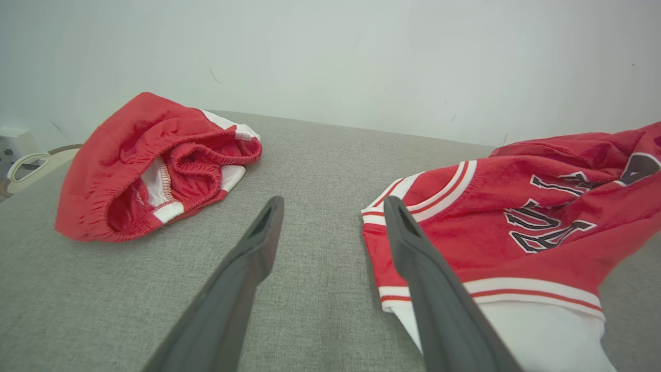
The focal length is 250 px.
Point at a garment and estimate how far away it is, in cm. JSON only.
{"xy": [159, 160], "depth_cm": 20.4}
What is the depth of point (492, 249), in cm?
20.1
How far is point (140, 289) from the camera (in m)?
0.15
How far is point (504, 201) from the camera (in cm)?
21.2
